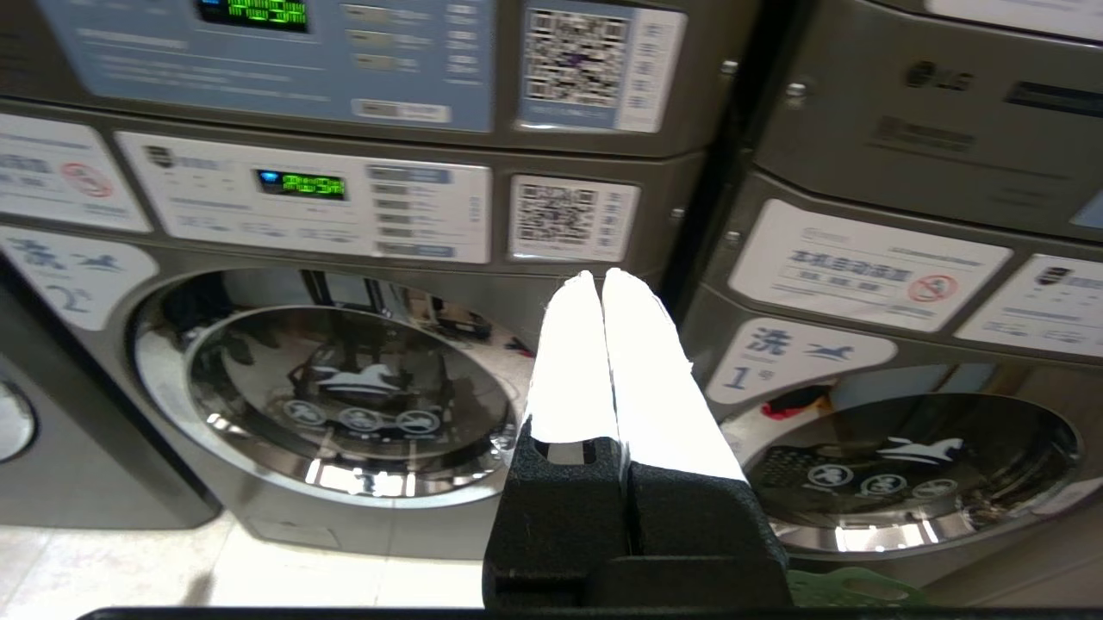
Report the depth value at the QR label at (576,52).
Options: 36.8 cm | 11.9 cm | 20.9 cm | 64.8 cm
36.8 cm
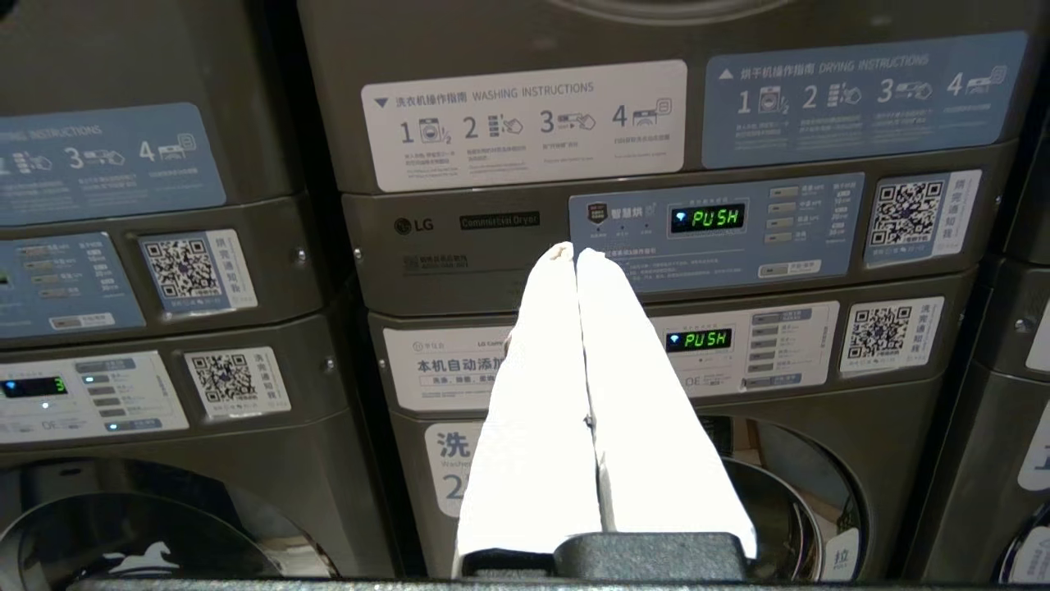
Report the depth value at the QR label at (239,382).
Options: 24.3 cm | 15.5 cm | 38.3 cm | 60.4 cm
60.4 cm
